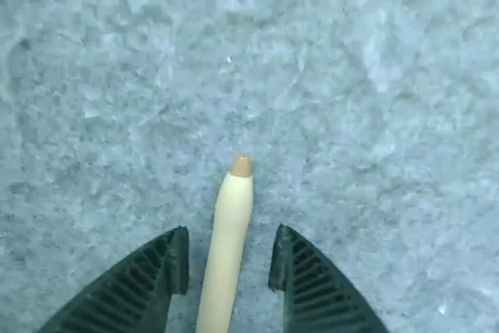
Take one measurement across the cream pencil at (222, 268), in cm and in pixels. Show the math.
Physical span: about 1.1 cm
Edge pixels: (206, 266), (239, 271)
Apparent span = sqrt((239 - 206)^2 + (271 - 266)^2) = 33 px
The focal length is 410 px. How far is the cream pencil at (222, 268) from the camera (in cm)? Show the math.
Depth = focal length * physical span / apparent span = 410 * 1.1 / 33 = 13.7 cm
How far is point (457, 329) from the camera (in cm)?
14.4
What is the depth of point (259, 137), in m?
0.12
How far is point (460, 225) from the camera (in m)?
0.13
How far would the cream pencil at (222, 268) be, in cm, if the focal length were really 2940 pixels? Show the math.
Depth = focal length * physical span / apparent span = 2940 * 1.1 / 33 = 98.0 cm
